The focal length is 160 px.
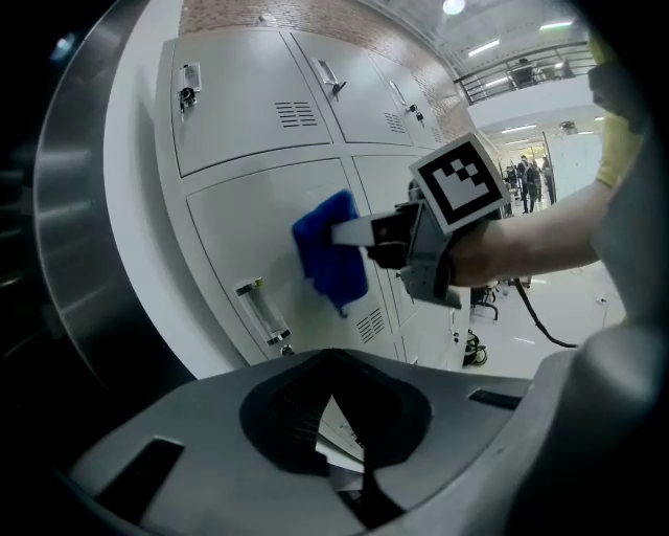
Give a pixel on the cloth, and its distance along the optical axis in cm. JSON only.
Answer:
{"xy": [329, 260], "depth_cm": 20.4}

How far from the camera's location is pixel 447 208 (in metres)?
0.104

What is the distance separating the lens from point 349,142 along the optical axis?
26.6cm

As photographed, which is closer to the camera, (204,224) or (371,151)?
(204,224)

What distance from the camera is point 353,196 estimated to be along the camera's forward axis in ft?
0.919

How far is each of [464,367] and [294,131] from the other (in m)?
1.547

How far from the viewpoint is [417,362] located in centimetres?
45.6

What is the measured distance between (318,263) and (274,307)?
0.325 ft

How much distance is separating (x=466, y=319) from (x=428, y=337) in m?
0.462

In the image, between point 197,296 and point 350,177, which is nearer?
point 197,296

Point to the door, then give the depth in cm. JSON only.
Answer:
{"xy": [246, 225], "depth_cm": 20.0}

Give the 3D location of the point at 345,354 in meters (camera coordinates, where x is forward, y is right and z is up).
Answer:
(0.094, 0.007, -0.056)

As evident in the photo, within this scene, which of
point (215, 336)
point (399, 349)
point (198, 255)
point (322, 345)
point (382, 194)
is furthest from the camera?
point (399, 349)

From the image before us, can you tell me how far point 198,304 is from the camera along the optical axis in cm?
18.2

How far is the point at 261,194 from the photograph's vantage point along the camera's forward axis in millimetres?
206

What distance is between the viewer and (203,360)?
0.181 m

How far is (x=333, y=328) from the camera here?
28.2 cm

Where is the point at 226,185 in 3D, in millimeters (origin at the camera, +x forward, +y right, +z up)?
(181, -151, 115)

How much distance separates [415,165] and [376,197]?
8.20 inches
